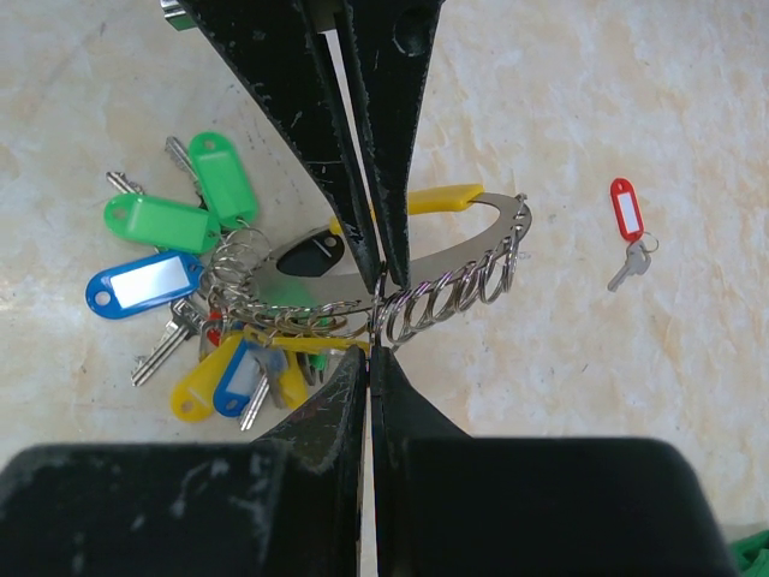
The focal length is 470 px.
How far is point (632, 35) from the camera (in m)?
0.38
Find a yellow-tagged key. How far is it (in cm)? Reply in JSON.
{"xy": [194, 393], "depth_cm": 21.2}
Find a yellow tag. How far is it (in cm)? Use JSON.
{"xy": [441, 198], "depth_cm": 19.7}
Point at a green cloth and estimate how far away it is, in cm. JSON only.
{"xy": [751, 552], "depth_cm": 36.8}
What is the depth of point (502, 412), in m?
0.29
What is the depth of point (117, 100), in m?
0.21
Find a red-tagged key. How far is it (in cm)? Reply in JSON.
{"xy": [623, 195], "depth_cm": 35.1}
